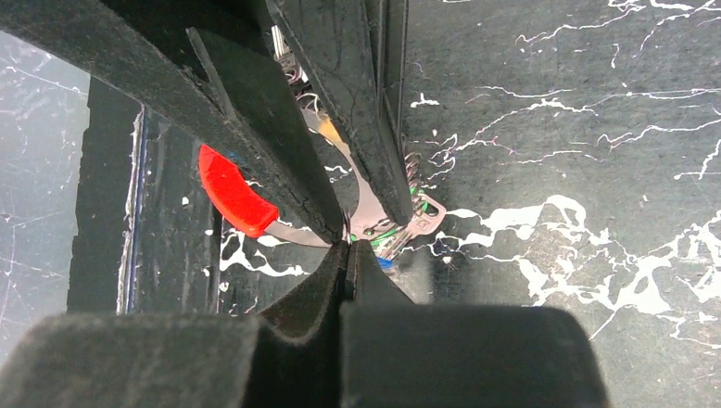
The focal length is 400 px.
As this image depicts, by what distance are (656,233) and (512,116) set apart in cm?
9.2

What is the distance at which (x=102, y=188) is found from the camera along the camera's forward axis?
29.8 cm

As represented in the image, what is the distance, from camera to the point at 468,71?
0.23 metres

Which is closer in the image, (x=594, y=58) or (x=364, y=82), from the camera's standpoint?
(x=364, y=82)

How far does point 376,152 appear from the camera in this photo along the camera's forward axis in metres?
0.11

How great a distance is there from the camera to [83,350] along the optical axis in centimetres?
3.2

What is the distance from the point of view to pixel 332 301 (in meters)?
0.09

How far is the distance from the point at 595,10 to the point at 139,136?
30.3cm

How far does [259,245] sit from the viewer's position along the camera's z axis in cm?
25.6

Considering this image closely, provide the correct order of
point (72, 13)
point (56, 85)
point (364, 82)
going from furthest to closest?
point (56, 85)
point (364, 82)
point (72, 13)

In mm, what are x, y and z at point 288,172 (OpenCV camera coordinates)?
(-20, -9, 112)

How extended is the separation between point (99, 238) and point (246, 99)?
0.26 meters

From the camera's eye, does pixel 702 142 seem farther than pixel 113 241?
No

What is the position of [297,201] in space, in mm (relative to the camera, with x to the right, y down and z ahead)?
(-18, -1, 118)

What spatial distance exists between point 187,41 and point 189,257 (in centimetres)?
21.6

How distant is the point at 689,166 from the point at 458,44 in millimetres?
135

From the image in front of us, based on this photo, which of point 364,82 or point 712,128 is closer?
point 364,82

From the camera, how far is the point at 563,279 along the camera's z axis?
0.662ft

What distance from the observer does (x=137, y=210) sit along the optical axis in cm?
28.7

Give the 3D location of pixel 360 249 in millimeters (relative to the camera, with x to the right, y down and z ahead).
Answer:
(0, 15, 130)

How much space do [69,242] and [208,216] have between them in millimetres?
120

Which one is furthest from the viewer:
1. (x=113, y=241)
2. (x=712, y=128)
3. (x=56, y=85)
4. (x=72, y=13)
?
(x=56, y=85)

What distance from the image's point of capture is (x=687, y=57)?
195 mm
